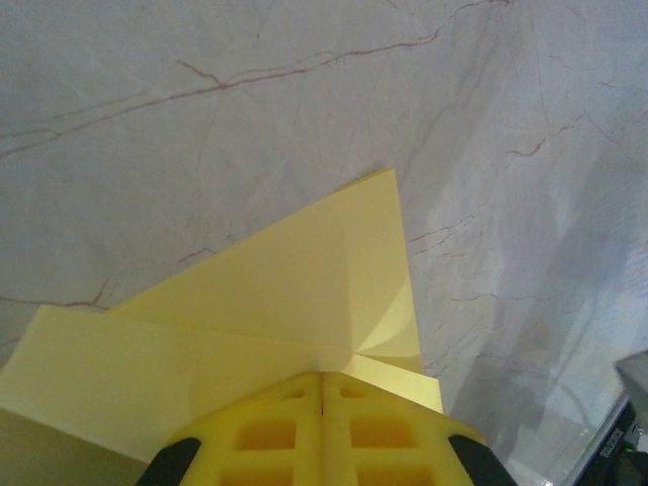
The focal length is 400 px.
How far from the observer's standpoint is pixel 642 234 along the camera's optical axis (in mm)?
285

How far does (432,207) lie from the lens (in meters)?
0.11

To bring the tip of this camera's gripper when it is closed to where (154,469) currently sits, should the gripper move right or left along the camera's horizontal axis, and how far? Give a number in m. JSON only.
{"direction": "left", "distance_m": 0.024}

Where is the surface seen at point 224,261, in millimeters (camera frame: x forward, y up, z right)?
(72, -3, -17)

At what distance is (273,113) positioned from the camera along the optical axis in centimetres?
7.3

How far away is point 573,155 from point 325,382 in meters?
0.15

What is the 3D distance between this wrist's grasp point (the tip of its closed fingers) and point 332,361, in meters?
0.008

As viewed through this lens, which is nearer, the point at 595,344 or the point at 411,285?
the point at 411,285

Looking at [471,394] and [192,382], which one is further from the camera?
[471,394]

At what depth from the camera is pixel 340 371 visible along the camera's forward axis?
0.10 m

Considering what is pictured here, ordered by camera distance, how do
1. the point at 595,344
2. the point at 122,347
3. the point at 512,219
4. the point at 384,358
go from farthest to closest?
the point at 595,344 → the point at 512,219 → the point at 384,358 → the point at 122,347

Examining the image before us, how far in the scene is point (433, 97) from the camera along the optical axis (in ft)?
0.33

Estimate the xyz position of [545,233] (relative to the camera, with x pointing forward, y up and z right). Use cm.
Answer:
(16.7, 0.5, 9.6)

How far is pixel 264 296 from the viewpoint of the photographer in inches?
3.09

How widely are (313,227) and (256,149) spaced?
2.0cm

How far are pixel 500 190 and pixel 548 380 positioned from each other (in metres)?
0.13

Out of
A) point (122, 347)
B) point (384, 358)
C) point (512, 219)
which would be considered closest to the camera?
point (122, 347)

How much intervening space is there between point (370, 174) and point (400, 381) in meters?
0.06

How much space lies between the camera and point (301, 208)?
3.19 inches

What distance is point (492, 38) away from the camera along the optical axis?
11.3 centimetres

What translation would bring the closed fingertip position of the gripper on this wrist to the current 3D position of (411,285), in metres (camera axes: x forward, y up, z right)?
(0.019, 0.024, 0.025)

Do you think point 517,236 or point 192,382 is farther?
point 517,236

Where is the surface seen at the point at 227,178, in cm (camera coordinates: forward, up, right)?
(6.9, 1.1, -1.6)

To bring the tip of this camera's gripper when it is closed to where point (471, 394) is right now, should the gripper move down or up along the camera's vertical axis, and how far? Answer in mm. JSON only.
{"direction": "down", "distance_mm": 22}

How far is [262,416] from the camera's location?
0.07 meters

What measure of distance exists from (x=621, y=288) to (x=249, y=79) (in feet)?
1.02

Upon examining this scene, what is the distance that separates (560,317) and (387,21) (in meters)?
0.18
